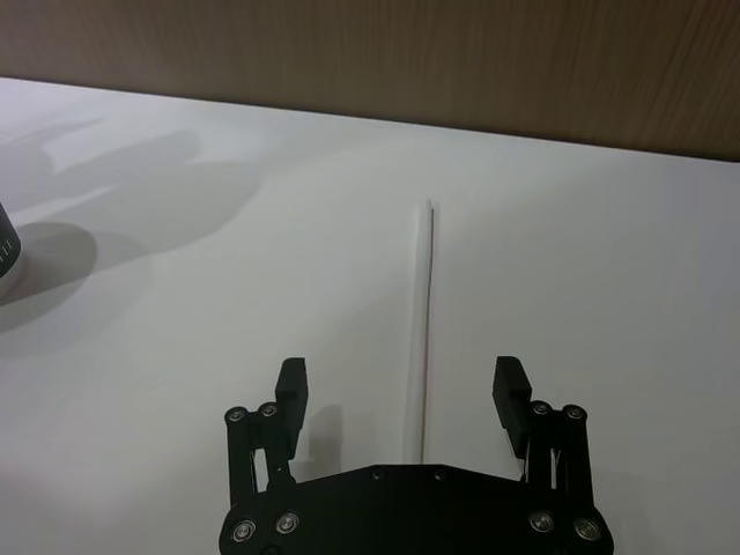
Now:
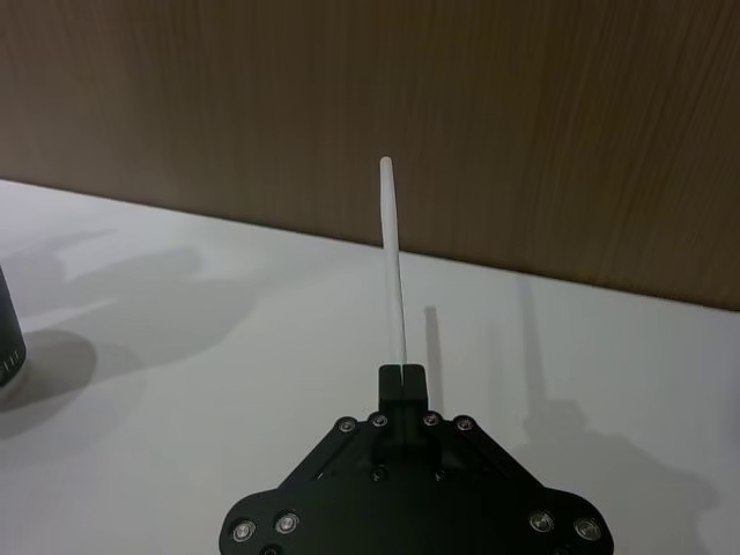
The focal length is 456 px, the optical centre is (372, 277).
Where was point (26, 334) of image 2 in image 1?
[19, 227]
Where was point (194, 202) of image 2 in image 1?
[189, 84]
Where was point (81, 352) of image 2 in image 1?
[80, 242]
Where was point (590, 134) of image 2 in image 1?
out of view
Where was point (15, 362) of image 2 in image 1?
[9, 252]
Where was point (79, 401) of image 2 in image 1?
[82, 291]
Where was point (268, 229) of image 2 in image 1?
[272, 109]
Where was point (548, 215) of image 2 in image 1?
[593, 68]
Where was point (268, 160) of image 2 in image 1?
[265, 23]
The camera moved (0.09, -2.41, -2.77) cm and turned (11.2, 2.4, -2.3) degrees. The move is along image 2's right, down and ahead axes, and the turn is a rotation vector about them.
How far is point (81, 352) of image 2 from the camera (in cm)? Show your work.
Same point in image 1: (80, 242)
Lens distortion: small
With the camera's turn undone = (80, 242) rotated by (-11.2, -2.4, 2.3) degrees = (52, 319)
Disparity in y = 319 - 352 = -33 px
Pixels from centre = 319 - 277 = 42 px
Depth = (focal length * move down - pixels from centre * move ahead) / disparity = (456 * (-2.41) - 42 * (-2.77)) / (-33) = (-1098.96 - (-116.34)) / (-33) = -982.62 / (-33) = 29.8 cm
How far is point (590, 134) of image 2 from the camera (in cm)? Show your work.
Same point in image 1: out of view, so can't triangulate
Estimated depth ~ 32.1 cm
